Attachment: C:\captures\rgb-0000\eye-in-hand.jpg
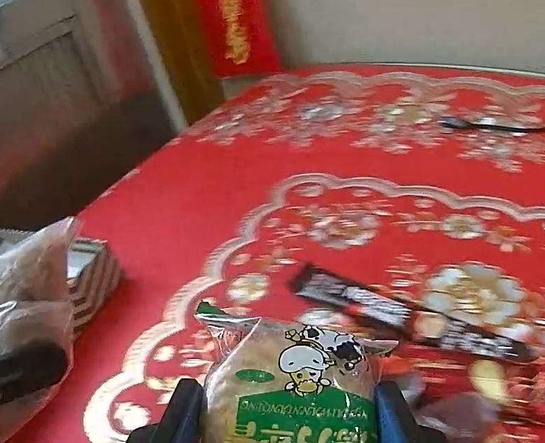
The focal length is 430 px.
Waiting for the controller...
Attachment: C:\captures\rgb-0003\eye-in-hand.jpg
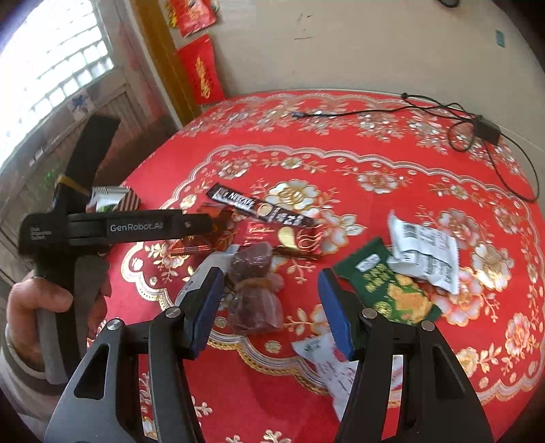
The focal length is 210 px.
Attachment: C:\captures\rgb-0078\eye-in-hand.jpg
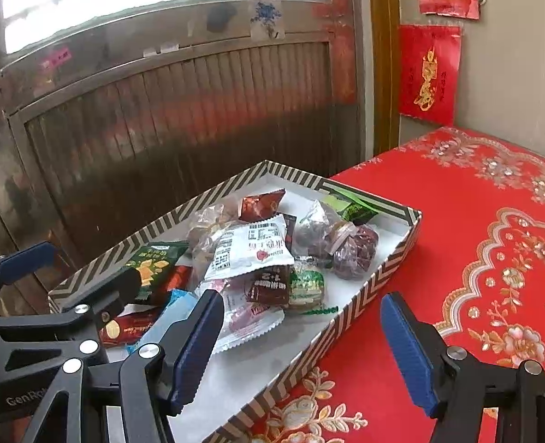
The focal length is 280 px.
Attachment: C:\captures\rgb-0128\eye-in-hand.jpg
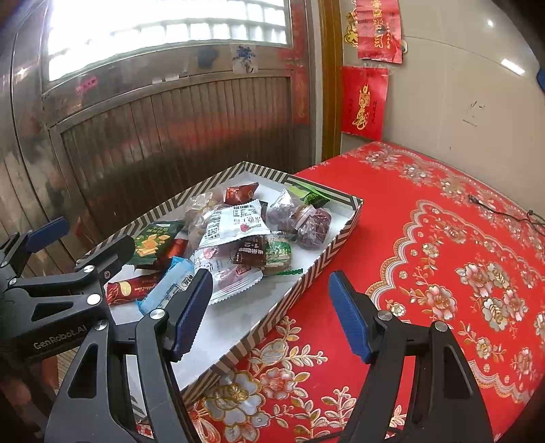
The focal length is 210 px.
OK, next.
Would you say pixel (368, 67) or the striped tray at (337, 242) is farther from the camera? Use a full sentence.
Comparing the striped tray at (337, 242) and pixel (368, 67), the more distant object is pixel (368, 67).
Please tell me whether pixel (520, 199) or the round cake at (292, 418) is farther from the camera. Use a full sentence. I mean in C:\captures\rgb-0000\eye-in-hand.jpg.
Of pixel (520, 199) and the round cake at (292, 418), the more remote from the camera is pixel (520, 199).
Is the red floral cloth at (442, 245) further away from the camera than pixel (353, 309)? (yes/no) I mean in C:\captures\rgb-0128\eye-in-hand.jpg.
yes
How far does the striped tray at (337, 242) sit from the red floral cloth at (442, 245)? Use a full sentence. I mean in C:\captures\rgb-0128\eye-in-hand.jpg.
The red floral cloth at (442, 245) and the striped tray at (337, 242) are 17.6 centimetres apart.
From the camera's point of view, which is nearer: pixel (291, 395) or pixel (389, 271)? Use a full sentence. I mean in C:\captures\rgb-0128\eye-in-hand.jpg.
Weighing pixel (291, 395) against pixel (389, 271) for camera distance, the nearer is pixel (291, 395).
